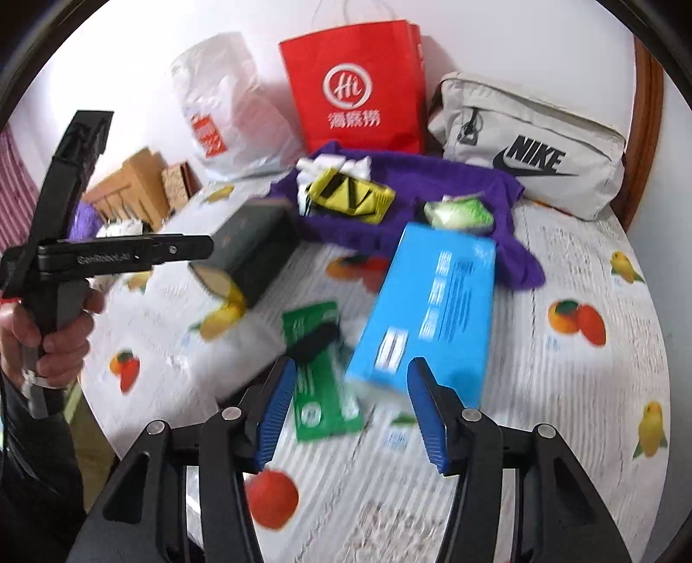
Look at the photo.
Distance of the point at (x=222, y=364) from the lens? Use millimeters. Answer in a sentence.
The point at (x=222, y=364) lies at roughly 239 mm from the camera.
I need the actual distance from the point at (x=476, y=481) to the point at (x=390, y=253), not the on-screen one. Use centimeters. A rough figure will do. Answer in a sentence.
distance from the point at (x=476, y=481) to the point at (x=390, y=253) is roughly 26 cm
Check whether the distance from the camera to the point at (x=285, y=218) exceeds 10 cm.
yes
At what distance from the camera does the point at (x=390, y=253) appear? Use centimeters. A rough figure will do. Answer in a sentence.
The point at (x=390, y=253) has a depth from the camera of 29 cm.
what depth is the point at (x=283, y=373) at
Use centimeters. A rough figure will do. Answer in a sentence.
The depth of the point at (x=283, y=373) is 10 cm.
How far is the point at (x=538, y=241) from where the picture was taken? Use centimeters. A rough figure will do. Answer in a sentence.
The range from the camera to the point at (x=538, y=241) is 28 cm.
